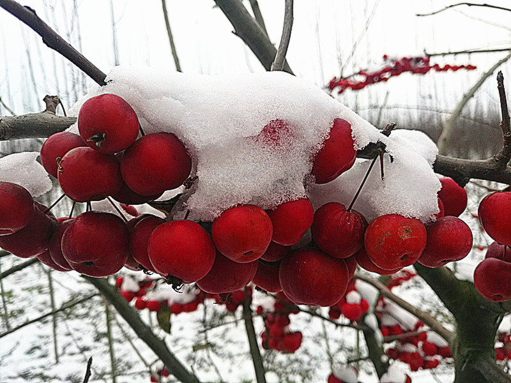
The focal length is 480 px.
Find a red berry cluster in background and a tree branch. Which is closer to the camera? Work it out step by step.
Red berry cluster in background: pixel (392, 71), depth ≈ 78.5 cm
Tree branch: pixel (409, 307), depth ≈ 40.7 cm
Compare the depths: 40.7 < 78.5
Closer: tree branch
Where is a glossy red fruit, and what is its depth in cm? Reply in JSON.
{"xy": [313, 277], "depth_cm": 18.4}
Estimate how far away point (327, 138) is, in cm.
17.9
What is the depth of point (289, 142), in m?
0.180
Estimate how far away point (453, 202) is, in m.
0.218
